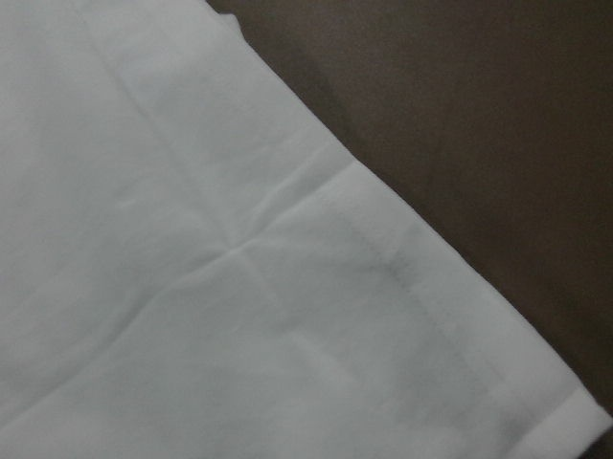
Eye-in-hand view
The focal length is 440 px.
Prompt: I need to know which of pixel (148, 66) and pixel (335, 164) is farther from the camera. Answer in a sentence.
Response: Comparing pixel (148, 66) with pixel (335, 164), the object at greater depth is pixel (148, 66).

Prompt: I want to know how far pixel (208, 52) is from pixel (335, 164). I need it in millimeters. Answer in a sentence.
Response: The actual distance between pixel (208, 52) and pixel (335, 164) is close to 83 mm.

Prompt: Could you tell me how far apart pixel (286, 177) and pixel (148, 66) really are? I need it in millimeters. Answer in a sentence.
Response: The Euclidean distance from pixel (286, 177) to pixel (148, 66) measures 90 mm.

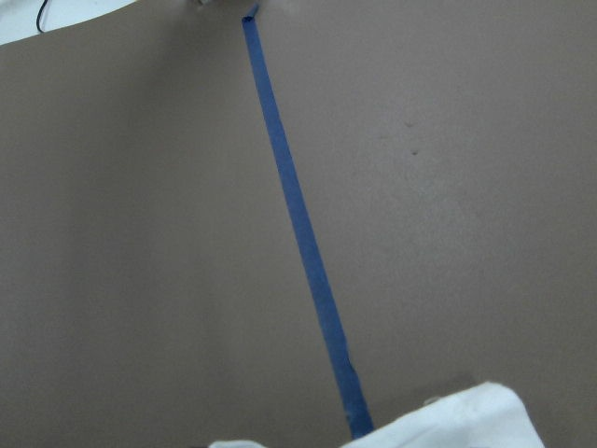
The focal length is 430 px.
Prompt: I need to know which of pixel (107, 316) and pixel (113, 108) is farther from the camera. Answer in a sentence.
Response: Comparing pixel (107, 316) with pixel (113, 108), the object at greater depth is pixel (113, 108).

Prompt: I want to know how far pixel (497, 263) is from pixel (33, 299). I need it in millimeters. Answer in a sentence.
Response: The actual distance between pixel (497, 263) and pixel (33, 299) is close to 245 mm.

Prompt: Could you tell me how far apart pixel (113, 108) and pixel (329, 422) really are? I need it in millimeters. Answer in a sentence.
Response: The Euclidean distance from pixel (113, 108) to pixel (329, 422) measures 249 mm.

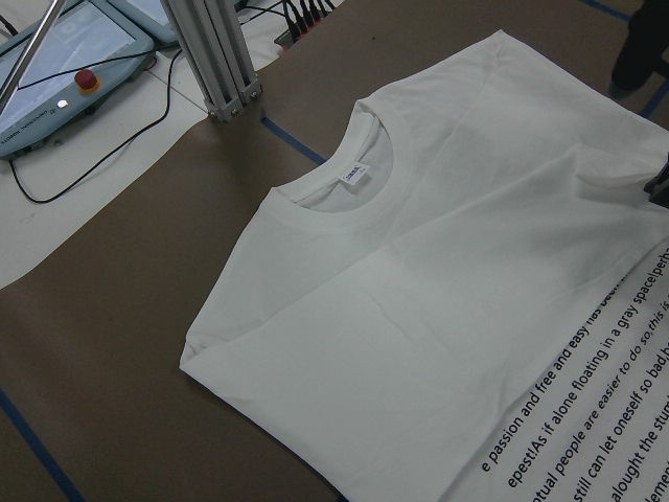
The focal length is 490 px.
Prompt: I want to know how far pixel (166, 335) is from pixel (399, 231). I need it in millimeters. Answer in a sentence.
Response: The actual distance between pixel (166, 335) and pixel (399, 231) is close to 256 mm.

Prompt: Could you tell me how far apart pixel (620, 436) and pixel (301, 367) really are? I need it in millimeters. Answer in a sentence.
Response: The Euclidean distance from pixel (620, 436) to pixel (301, 367) measures 275 mm.

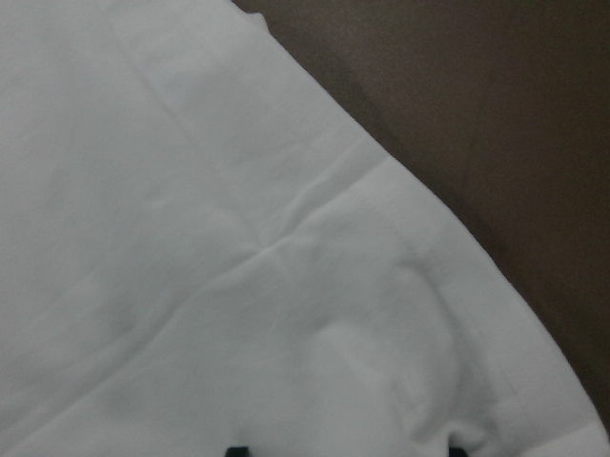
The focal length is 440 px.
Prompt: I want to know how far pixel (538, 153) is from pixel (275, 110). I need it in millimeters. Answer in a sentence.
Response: The actual distance between pixel (538, 153) and pixel (275, 110) is close to 105 mm.

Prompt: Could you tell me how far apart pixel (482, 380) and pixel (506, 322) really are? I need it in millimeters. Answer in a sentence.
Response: The Euclidean distance from pixel (482, 380) to pixel (506, 322) measures 21 mm.

